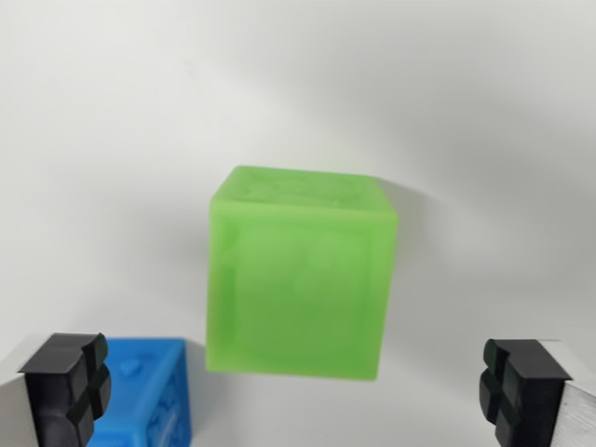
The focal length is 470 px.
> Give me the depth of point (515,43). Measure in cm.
The camera is 16.8 centimeters from point (515,43).
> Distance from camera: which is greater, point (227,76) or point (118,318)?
That's point (118,318).
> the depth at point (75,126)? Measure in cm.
The camera is 17.6 centimeters from point (75,126).
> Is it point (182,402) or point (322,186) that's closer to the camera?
Point (322,186) is closer.
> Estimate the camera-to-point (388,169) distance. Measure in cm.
The camera is 18.0 centimeters from point (388,169).
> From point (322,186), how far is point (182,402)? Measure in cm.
Roughly 11.3 centimeters in a straight line.
